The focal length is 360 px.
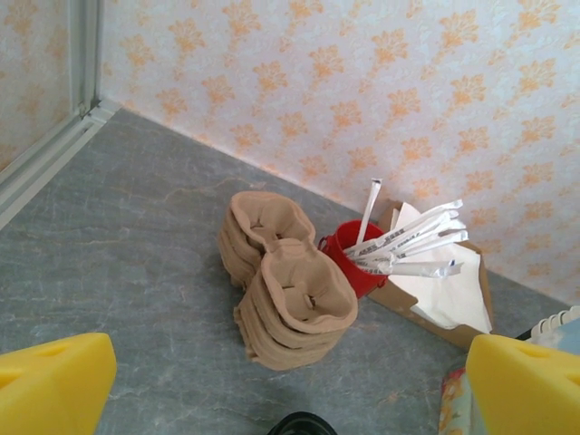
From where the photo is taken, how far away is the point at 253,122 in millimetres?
644

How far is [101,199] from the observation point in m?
0.497

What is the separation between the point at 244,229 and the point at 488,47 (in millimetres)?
435

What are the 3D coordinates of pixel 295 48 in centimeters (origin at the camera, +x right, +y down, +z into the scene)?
(1.6, -26.2, 54.6)

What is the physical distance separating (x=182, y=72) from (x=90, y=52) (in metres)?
0.146

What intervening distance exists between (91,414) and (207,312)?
38.4 centimetres

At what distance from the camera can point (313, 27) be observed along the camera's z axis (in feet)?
1.715

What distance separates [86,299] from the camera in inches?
16.04

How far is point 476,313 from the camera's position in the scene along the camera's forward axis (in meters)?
0.593

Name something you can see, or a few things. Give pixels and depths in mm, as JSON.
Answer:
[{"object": "red tub", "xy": [362, 279], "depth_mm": 468}]

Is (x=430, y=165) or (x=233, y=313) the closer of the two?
(x=233, y=313)

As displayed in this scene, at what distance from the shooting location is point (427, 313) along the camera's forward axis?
56.3cm

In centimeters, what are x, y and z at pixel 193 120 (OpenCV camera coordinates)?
(-17.0, -18.0, 65.8)

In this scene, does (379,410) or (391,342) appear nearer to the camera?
(379,410)

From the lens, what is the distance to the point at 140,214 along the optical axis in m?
0.508

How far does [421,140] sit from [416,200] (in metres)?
0.138

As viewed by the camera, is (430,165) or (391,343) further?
(430,165)

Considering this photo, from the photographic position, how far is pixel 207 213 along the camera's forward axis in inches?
22.02
